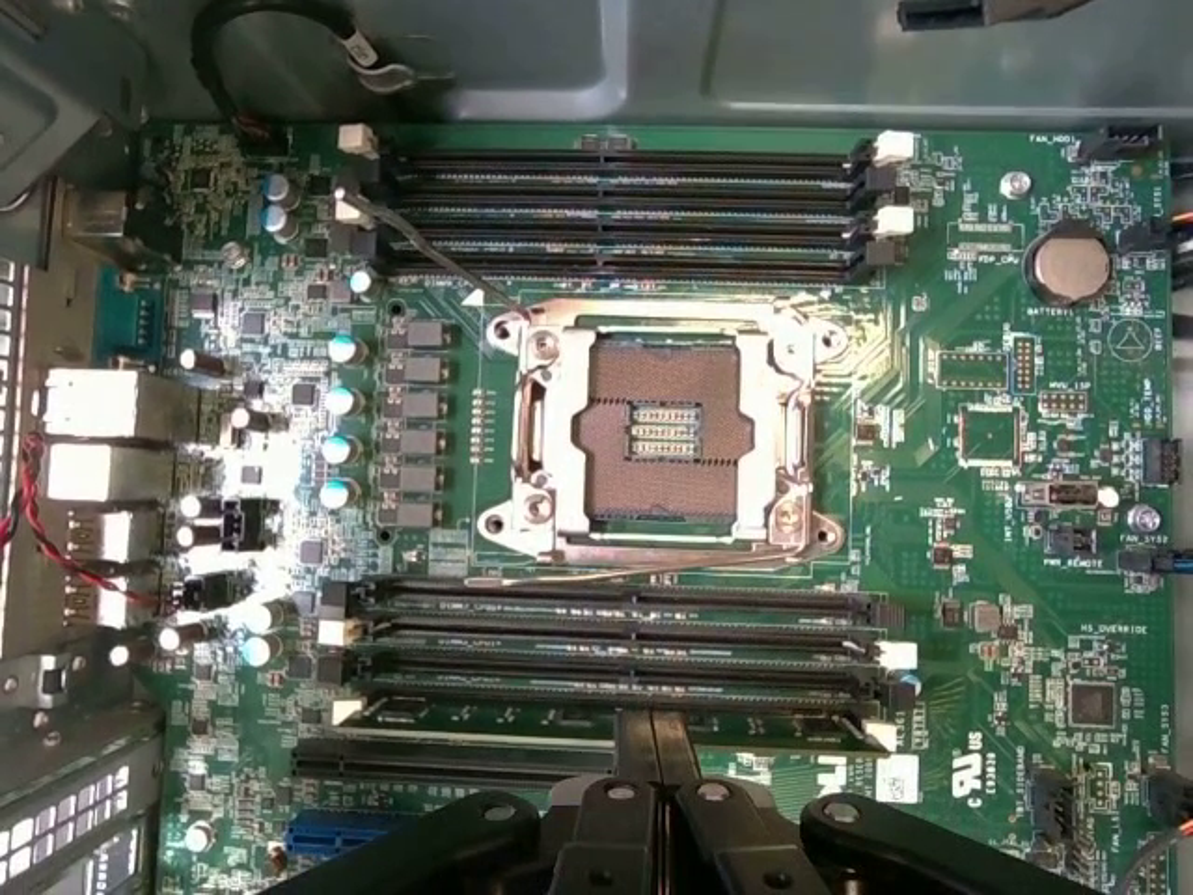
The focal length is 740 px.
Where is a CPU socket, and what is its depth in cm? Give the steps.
Location: (664, 411)
Edge pixels: (513, 433), (809, 433)
Apparent size = 809 - 513 = 296 px
Real size ≈ 8.3 cm
Distance from the camera = focal length × real size / apparent size = 740 × 8.3 / 296 = 20.8 cm
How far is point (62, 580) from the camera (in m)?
0.198
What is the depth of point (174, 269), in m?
0.220
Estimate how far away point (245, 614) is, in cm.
21.3
